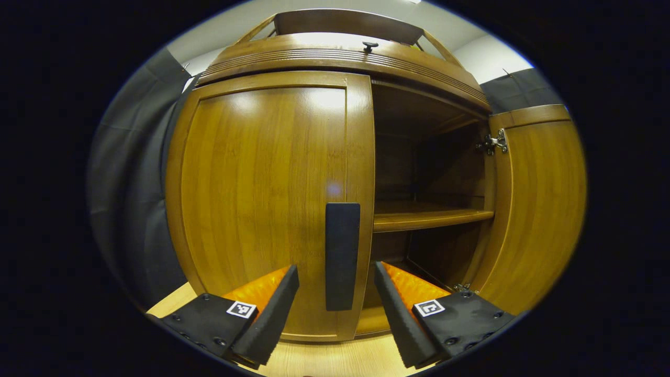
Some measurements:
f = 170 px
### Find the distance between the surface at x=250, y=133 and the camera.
0.165 metres.

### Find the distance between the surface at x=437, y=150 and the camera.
0.406 metres.

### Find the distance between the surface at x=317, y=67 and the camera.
0.169 metres.

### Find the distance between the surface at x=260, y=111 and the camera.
0.165 metres.

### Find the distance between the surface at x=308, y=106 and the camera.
0.171 metres.

